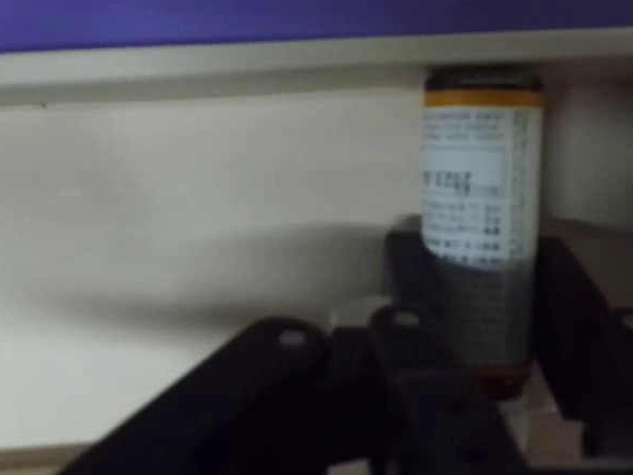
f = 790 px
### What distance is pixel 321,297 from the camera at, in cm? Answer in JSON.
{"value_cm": 18.0}

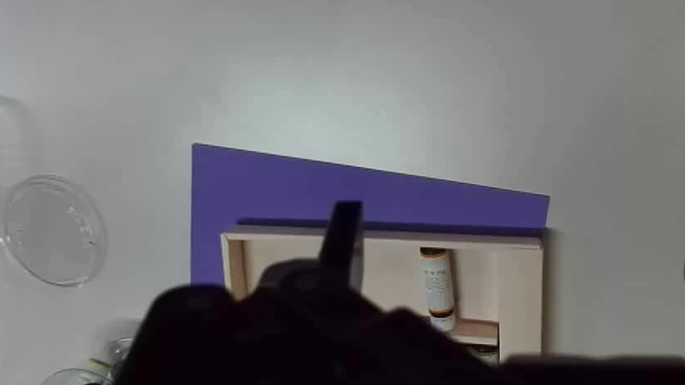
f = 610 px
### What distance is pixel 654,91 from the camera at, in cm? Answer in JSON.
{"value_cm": 45.2}

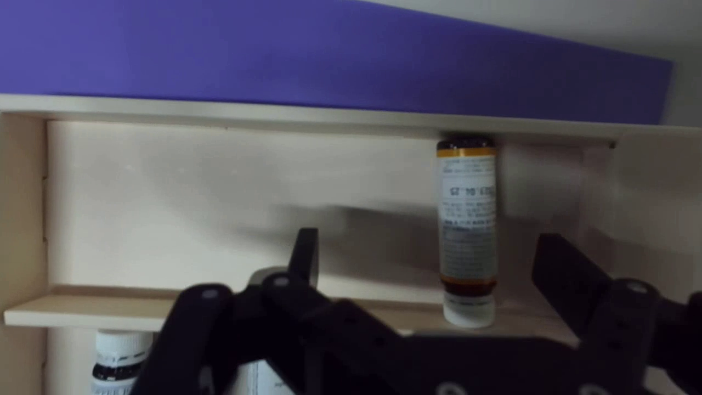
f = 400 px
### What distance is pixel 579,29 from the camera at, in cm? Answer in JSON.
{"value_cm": 18.3}

